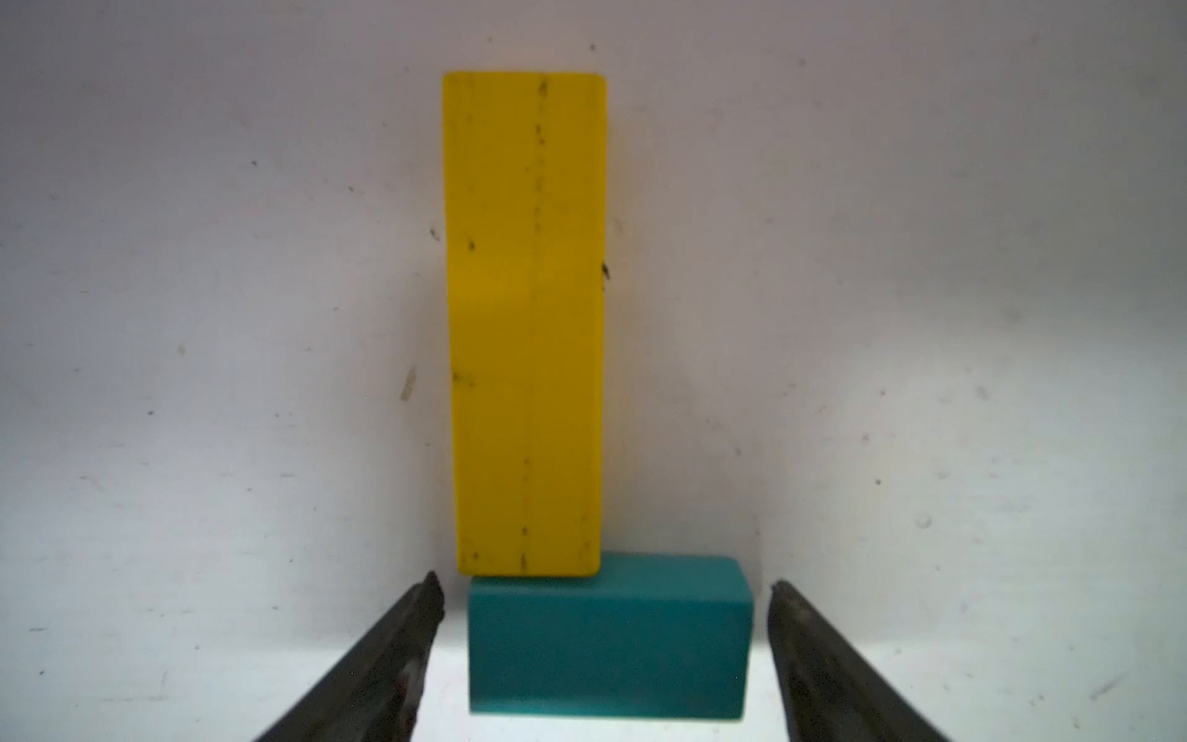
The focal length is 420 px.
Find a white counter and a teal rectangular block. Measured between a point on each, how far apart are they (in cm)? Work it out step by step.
White counter: pixel (194, 320), depth: about 8.9 cm
Teal rectangular block: pixel (606, 635), depth: about 8.7 cm
Gap across the image: about 10.8 cm
Depth gap = 8.9 - 8.7 = 0.2 cm
Distance = sqrt(gap across the image^2 + depth gap^2) = sqrt(10.8^2 + 0.2^2) = 10.8 cm
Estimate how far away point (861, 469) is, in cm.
9.6
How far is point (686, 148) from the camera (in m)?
0.085
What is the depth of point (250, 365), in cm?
9.1
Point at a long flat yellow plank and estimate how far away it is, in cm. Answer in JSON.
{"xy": [527, 320], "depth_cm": 7.8}
